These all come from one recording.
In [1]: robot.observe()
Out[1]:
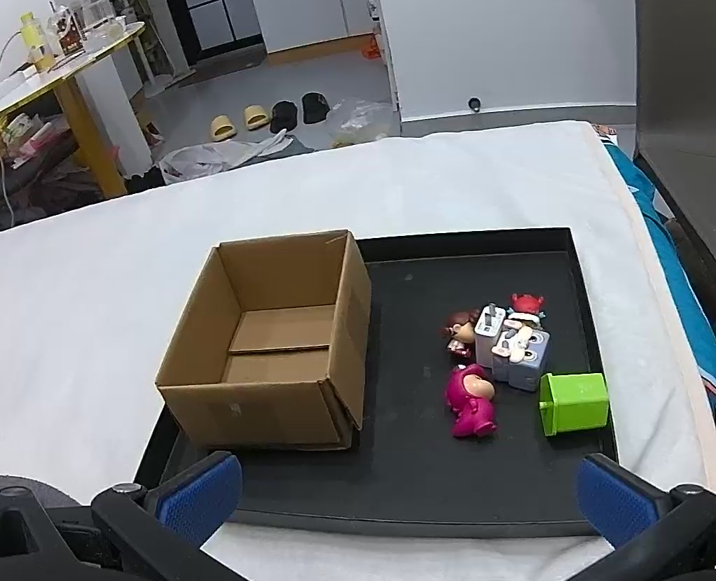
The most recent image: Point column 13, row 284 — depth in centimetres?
81.3

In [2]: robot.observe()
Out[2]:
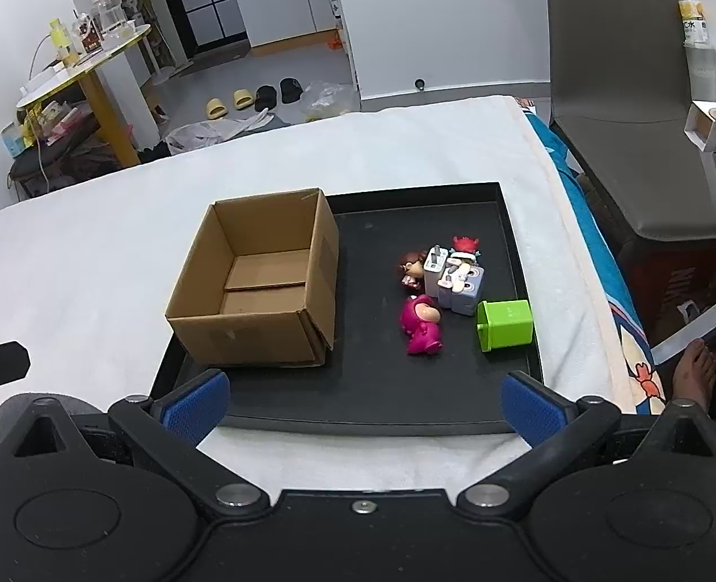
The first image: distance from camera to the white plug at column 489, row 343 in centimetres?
44.3

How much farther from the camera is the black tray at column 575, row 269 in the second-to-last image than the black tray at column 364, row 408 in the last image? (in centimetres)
11.1

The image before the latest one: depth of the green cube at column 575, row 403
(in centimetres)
36.7

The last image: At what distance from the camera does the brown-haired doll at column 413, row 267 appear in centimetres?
47.0

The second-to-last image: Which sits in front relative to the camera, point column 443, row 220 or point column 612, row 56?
point column 443, row 220

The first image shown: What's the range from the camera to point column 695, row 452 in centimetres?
34.2

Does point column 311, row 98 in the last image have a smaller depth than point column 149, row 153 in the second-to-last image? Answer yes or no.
Yes

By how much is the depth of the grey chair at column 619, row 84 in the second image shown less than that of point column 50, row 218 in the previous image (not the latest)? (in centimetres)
26.0

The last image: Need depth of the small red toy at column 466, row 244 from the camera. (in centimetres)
49.3

